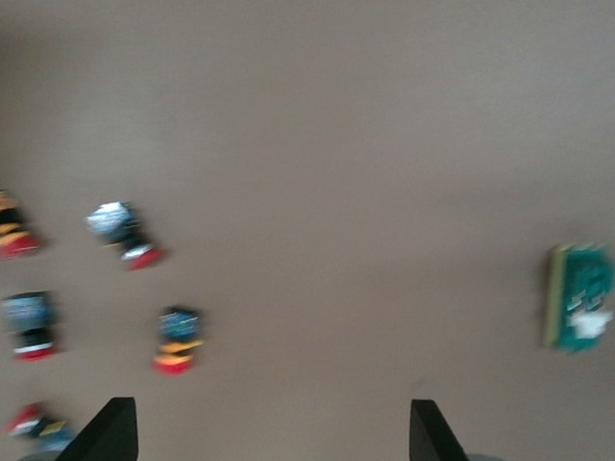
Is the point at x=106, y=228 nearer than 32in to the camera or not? Yes.
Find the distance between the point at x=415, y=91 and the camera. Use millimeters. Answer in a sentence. Along the camera's viewing axis, the point at x=415, y=91 is 528mm out.
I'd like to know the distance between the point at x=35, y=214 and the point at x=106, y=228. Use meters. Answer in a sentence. Measured point to point, the point at x=35, y=214 and the point at x=106, y=228 are 0.100m apart.
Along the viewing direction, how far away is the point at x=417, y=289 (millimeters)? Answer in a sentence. Measured from the camera, the point at x=417, y=289 is 563mm away.
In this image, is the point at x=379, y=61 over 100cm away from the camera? No.
